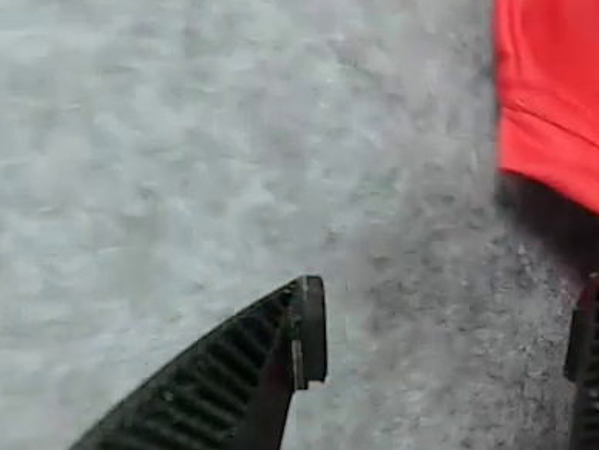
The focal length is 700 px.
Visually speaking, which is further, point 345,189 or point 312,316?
point 345,189

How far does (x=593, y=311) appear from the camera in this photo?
0.117 meters

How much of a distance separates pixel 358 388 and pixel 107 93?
96 millimetres

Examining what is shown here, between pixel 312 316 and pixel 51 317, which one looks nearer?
pixel 312 316

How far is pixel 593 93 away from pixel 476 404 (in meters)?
0.086

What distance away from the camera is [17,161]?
0.170 metres

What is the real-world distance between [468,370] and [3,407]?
11.2 centimetres

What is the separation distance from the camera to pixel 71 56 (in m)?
0.172

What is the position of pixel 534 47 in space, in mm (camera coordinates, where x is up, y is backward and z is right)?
(46, -176, 61)

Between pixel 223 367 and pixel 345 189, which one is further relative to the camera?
pixel 345 189

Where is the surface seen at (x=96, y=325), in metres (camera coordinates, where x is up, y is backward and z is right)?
(-0.023, -0.172, -0.048)

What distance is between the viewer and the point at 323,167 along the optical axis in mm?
179

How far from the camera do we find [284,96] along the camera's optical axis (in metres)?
0.178

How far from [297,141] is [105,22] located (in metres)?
0.055

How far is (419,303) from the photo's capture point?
18.1 cm

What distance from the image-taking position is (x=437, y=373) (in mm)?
181

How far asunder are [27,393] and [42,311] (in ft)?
0.062

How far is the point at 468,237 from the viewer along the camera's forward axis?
0.183m

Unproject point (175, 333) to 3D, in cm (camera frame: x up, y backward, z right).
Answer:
(-2.6, -17.4, -3.0)

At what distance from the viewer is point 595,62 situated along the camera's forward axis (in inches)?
7.09

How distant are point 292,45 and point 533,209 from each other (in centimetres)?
7.7
